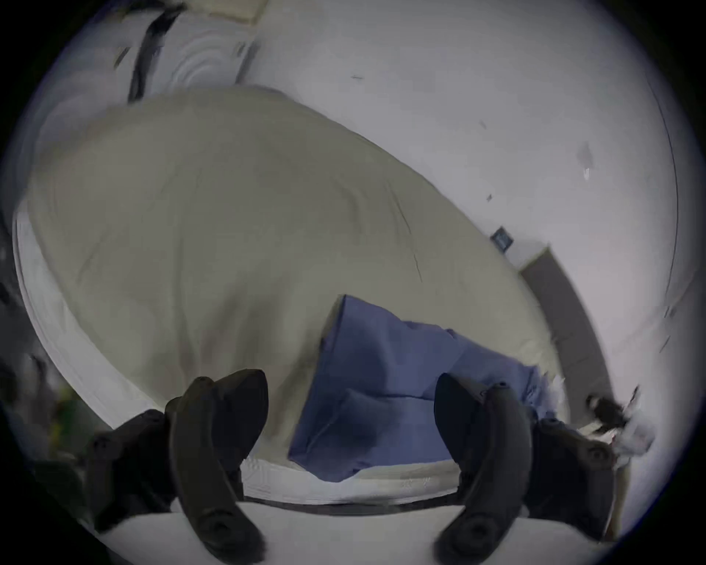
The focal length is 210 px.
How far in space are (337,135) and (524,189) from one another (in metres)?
1.13

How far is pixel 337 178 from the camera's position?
374 millimetres

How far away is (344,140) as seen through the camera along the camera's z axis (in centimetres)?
62.0

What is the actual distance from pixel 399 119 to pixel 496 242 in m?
0.99

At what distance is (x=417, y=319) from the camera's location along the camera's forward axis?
0.865 feet

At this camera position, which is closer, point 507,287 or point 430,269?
point 430,269

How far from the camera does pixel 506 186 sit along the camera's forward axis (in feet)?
3.04

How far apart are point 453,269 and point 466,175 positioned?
2.891 ft

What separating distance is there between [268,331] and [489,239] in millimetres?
1456

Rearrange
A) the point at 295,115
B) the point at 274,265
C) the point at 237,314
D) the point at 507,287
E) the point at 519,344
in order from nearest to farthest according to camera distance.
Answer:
the point at 237,314 → the point at 274,265 → the point at 519,344 → the point at 295,115 → the point at 507,287

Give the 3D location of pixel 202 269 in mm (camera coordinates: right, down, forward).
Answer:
(-131, -12, 150)

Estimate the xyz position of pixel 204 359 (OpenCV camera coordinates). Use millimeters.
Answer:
(-107, 55, 119)

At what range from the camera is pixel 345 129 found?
32.66 inches

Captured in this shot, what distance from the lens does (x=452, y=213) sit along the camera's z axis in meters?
0.83

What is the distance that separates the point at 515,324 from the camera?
1.722 ft

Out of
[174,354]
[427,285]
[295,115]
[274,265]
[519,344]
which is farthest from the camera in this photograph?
[295,115]

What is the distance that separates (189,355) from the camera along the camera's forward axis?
114mm

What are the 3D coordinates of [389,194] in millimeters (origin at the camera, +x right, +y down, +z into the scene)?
(90, -220, 479)

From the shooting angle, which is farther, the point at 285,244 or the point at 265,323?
the point at 285,244

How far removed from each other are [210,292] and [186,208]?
113 mm

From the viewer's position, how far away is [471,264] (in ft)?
1.75

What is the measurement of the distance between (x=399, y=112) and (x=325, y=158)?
0.76m

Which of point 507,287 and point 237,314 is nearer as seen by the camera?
point 237,314
